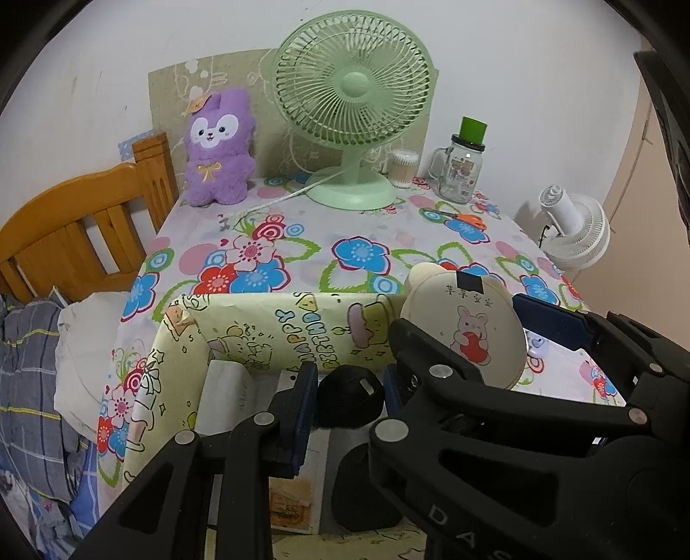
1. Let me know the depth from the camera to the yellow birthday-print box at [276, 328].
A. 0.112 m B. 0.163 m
B
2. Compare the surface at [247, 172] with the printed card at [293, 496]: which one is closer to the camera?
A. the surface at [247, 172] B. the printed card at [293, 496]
B
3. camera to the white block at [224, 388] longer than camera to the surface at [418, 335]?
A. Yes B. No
A
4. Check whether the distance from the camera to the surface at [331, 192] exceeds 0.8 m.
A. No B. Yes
A
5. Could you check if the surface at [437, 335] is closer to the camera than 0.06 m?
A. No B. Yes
A
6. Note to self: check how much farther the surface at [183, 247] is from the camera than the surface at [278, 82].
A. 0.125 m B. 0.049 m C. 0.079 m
C
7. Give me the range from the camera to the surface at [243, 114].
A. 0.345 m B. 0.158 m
A
